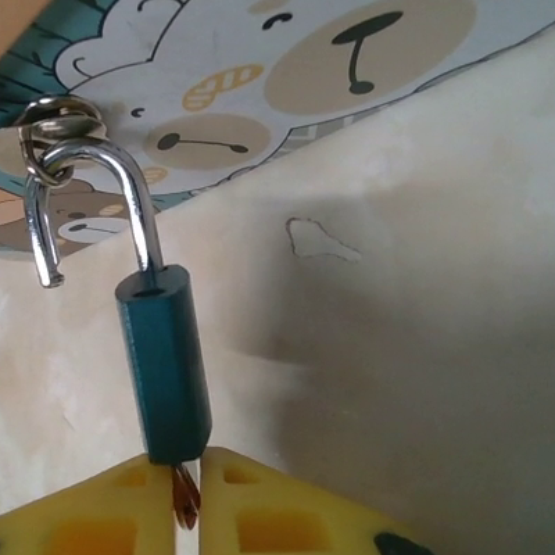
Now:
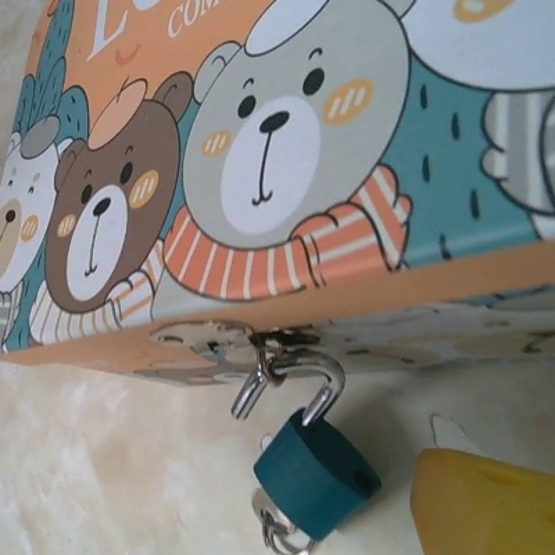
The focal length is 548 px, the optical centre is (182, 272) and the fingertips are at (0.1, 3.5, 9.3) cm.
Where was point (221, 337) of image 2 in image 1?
out of view
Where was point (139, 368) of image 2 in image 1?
out of view
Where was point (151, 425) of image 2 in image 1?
[31, 324]
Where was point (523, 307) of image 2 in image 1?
out of view
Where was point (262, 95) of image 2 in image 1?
out of view
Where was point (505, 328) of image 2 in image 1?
[295, 29]
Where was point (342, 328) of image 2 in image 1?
[107, 85]
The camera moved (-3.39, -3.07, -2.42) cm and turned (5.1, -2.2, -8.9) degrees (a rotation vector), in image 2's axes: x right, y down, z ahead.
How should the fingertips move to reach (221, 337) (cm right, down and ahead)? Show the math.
In image 1: out of view, so can't triangulate
Estimated depth: about 10.2 cm
Right of the camera = (x - centre x) * depth / focal length = (221 - 182) * 10.2 / 548 = 0.7 cm
Down from the camera = (y - centre y) * depth / focal length = (337 - 272) * 10.2 / 548 = 1.2 cm
From the fingertips = (right, down, depth) - fingertips = (0.7, 1.2, 10.2) - (0.1, 3.5, 9.3) = (0.6, -2.3, 0.9) cm
Is that point where the fingertips would close? no
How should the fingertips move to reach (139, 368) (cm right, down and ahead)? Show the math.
In image 1: out of view, so can't triangulate
Estimated depth: about 14.5 cm
Right of the camera = (x - centre x) * depth / focal length = (139 - 182) * 14.5 / 548 = -1.1 cm
Down from the camera = (y - centre y) * depth / focal length = (368 - 272) * 14.5 / 548 = 2.5 cm
From the fingertips = (right, down, depth) - fingertips = (-1.1, 2.5, 14.5) - (0.1, 3.5, 9.3) = (-1.2, -1.0, 5.2) cm
Is that point where the fingertips would close? no
